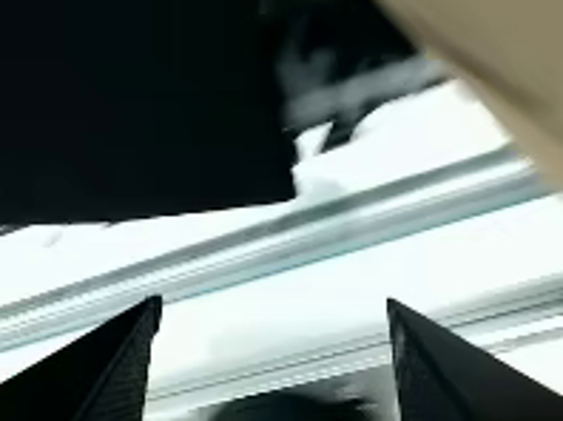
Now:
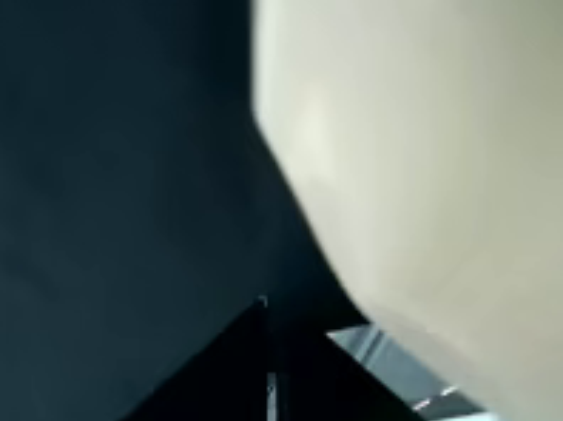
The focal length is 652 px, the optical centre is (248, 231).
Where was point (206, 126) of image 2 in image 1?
out of view
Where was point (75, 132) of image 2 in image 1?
out of view
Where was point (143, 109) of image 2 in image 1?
out of view
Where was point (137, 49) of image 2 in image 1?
out of view
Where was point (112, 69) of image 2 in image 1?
out of view
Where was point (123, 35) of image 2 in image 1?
out of view
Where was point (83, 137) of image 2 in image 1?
out of view
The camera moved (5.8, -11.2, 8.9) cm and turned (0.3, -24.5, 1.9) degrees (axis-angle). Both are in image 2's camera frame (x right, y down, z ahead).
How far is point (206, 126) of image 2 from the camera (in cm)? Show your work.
Match in image 1: out of view, so can't triangulate
Estimated depth ~ 13.3 cm
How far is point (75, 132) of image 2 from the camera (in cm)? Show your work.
Match in image 1: out of view, so can't triangulate
Estimated depth ~ 14.9 cm
